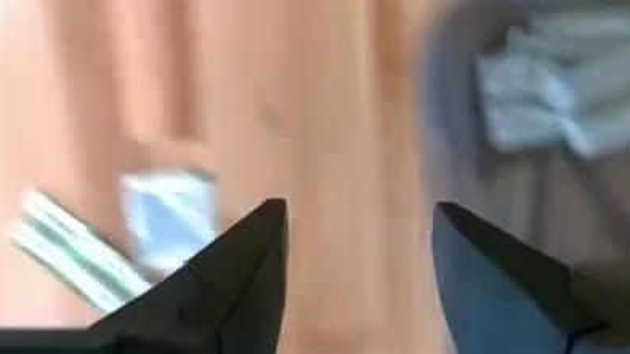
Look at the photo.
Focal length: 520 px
I want to know how far the spot at pixel column 230, row 108 is from the camera.
1) 10.8 in
2) 5.1 in
1

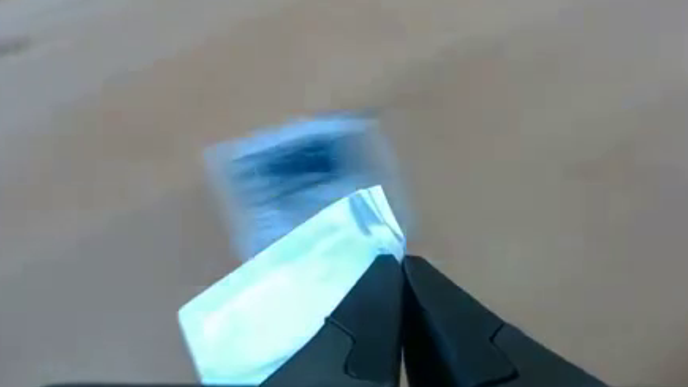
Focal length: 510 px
I want to know how far the spot at pixel column 663, row 345 is from the camera.
1) 8.0 in
2) 5.2 in
1

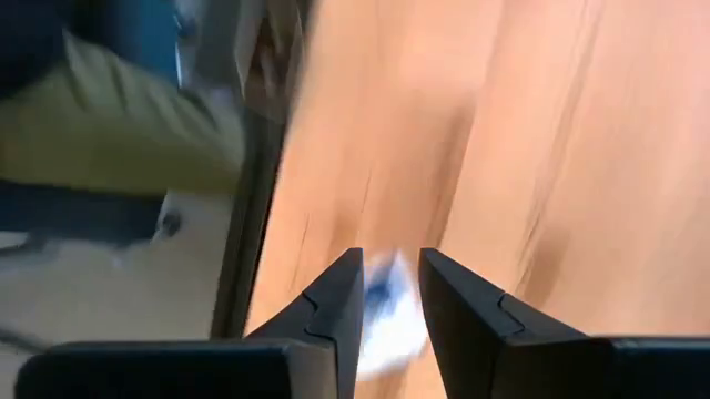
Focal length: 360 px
I want to know how far the spot at pixel column 476, row 172 is from the camera.
1) 10.3 in
2) 7.0 in
2

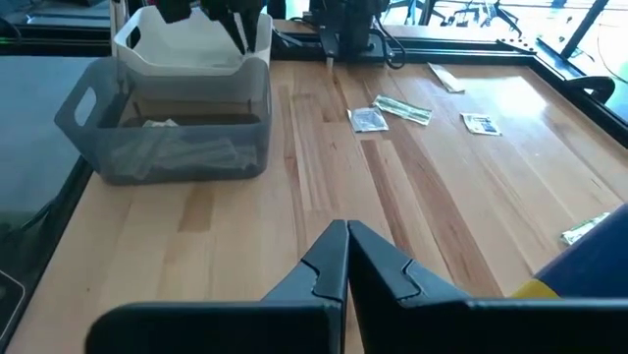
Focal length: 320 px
I want to know how far the spot at pixel column 138, row 267 is from the camera.
1) 5.0 in
2) 24.3 in
3) 11.1 in
3

